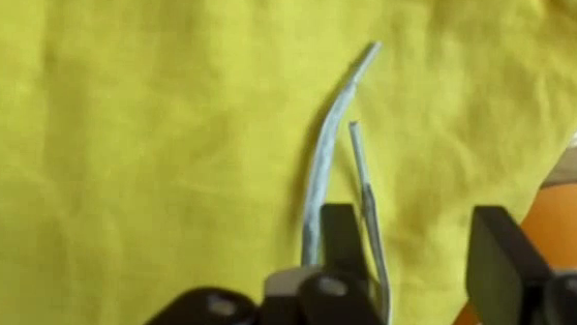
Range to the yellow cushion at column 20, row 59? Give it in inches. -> 9 inches
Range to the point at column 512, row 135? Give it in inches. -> 10 inches
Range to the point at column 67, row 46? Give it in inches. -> 9 inches
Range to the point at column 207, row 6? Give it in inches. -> 9 inches
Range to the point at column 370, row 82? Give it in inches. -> 10 inches
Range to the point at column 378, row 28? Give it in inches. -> 10 inches
